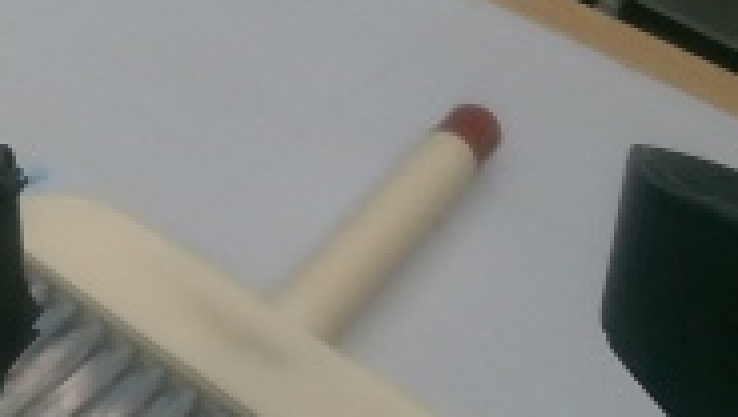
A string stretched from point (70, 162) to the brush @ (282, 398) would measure 121 millimetres.
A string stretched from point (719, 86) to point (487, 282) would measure 265 millimetres.
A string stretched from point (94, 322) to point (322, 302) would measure 71 millimetres.
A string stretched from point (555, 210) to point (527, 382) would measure 90 millimetres.
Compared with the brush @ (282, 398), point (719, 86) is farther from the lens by 287 millimetres.
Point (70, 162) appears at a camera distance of 278 millimetres.
